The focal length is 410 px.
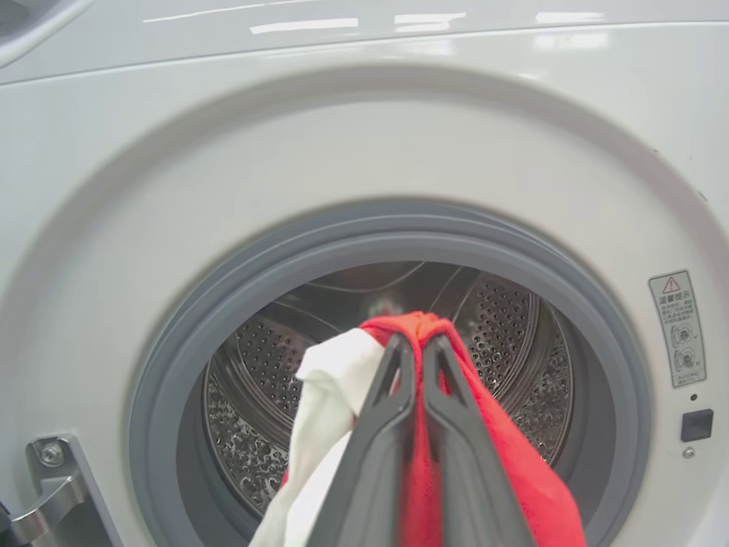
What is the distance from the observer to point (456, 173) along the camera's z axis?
20.2 cm

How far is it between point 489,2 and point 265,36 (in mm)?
97

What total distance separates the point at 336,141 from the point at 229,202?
0.060 meters

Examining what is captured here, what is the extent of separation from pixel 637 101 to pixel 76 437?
33.9 centimetres

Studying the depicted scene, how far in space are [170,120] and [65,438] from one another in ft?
0.591

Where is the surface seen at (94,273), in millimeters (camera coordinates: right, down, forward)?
(-133, 1, 214)

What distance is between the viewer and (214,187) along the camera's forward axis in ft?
0.675

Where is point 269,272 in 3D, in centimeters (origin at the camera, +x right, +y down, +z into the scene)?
(-4.6, 0.0, 20.7)

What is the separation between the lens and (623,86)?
0.180 metres

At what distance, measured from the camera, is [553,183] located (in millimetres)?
201

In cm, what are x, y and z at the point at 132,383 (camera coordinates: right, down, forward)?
(-12.4, 5.9, 22.6)

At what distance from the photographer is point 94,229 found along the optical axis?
0.686ft

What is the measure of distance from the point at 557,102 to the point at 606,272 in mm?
94

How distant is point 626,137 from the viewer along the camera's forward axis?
7.39 inches

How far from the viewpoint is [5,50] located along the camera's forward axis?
0.183 m

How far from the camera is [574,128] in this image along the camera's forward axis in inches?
7.52

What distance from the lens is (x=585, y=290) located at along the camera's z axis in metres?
0.213

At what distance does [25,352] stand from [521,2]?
293 millimetres
